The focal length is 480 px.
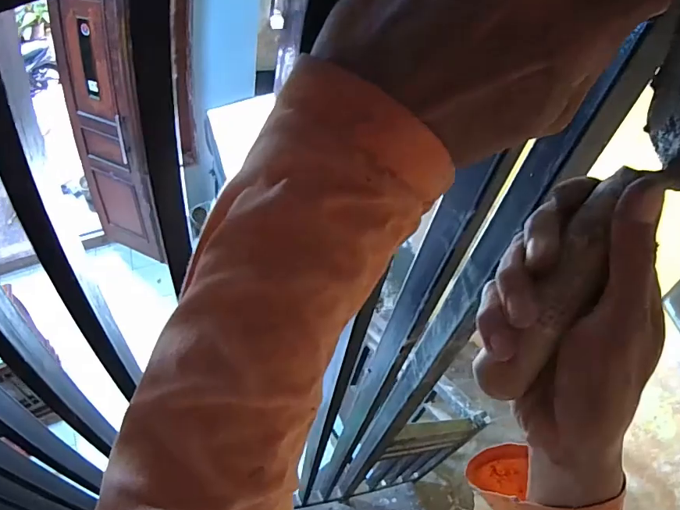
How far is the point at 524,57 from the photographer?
0.443 ft

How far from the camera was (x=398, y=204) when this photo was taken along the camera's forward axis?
0.569ft

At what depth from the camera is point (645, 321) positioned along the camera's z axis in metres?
0.18

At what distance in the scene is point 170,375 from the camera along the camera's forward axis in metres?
0.16

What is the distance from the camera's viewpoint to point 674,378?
137.6 centimetres

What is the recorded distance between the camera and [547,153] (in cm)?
32.3

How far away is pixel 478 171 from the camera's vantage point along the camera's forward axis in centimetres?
30.5
